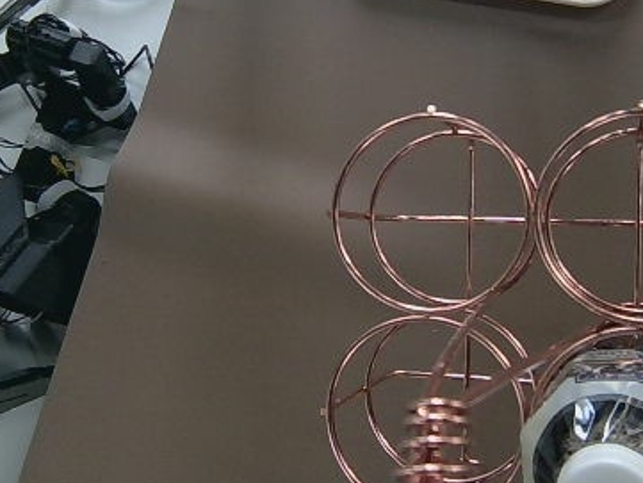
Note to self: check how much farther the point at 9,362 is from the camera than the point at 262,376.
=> By about 164 mm.
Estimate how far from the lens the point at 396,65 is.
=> 617 mm or so.
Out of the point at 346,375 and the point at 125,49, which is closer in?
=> The point at 346,375 is the nearer one.
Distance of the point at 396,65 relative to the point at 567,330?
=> Just about 230 mm.
